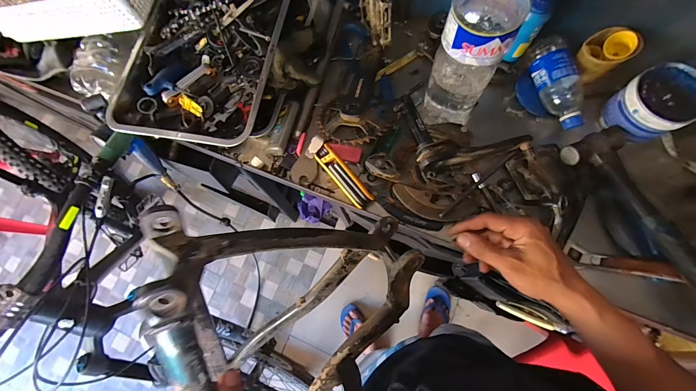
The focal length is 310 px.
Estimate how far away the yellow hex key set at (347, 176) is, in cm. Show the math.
Edge pixels: (319, 148), (368, 205)
Physical size ~ 13.6 cm
Size in the image = sqrt((368 - 319)**2 + (205 - 148)**2) = 75 px
Depth = focal length * physical size / size in the image = 310 * 13.6 / 75 = 56.2 cm
